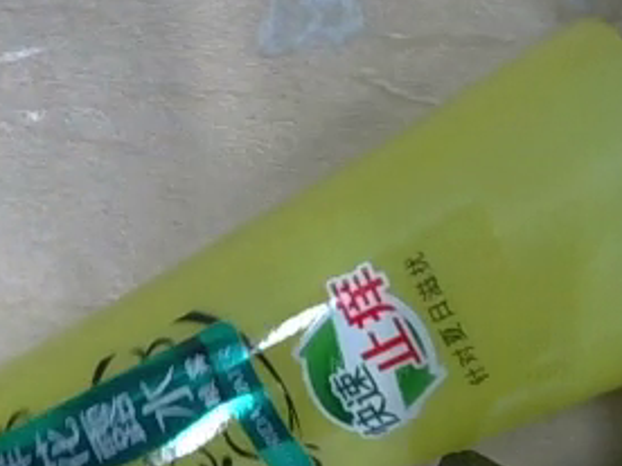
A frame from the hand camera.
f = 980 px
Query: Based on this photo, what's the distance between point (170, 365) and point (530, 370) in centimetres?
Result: Approx. 4.9 cm.
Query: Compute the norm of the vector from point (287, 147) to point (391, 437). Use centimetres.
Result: Approx. 5.6 cm.
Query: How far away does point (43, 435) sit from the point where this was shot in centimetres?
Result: Approx. 14.4 cm.
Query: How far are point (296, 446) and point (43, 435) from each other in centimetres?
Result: Approx. 3.9 cm.
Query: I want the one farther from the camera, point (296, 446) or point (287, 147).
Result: Point (287, 147).
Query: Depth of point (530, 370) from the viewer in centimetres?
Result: Approx. 13.2 cm.
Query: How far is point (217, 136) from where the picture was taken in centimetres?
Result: Approx. 16.9 cm.
